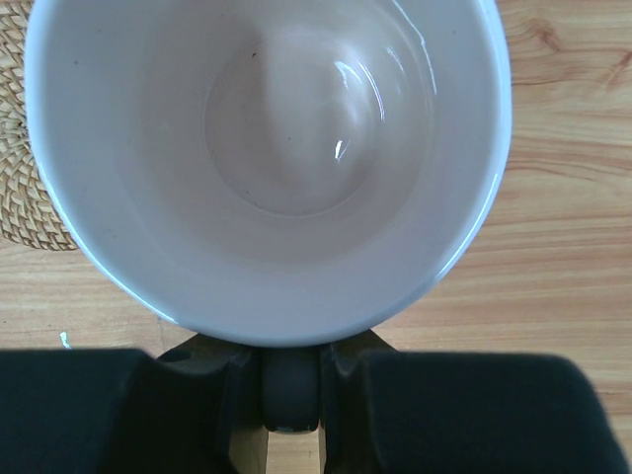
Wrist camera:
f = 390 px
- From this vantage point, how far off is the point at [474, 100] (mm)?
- 79 mm.
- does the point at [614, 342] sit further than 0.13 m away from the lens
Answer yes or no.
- Yes.
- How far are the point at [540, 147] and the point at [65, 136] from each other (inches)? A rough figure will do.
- 7 in.
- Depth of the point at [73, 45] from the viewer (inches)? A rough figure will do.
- 3 in.
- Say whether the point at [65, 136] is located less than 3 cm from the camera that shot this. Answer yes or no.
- No.
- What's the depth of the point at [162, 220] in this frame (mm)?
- 102 mm.
